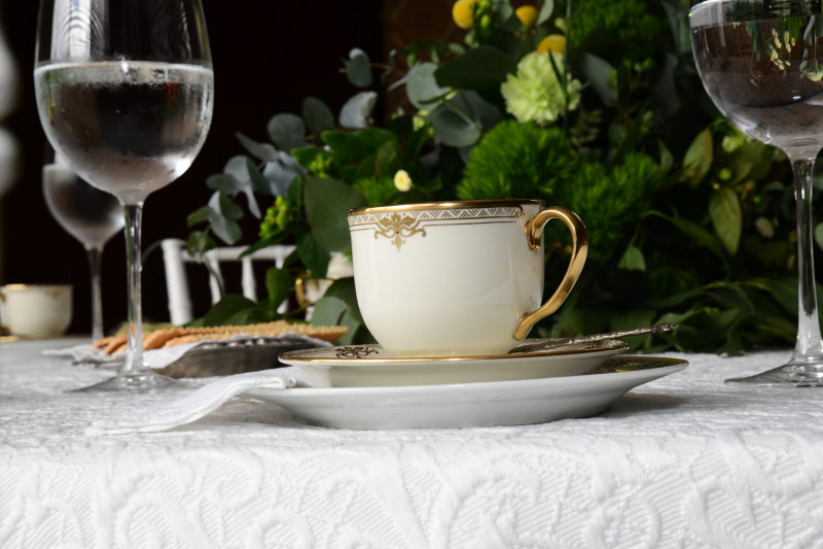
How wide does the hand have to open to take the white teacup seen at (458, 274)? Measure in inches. About 2.9 inches, judging by the image.
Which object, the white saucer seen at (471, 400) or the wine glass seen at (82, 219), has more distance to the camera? The wine glass is the farther one.
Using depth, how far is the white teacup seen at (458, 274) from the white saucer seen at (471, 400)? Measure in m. ~0.103 meters
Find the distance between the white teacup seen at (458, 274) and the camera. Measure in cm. I'd say 71.1 centimeters.
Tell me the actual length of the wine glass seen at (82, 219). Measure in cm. I'd say 18.7 centimeters.
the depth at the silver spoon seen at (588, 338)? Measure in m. About 0.720 meters.
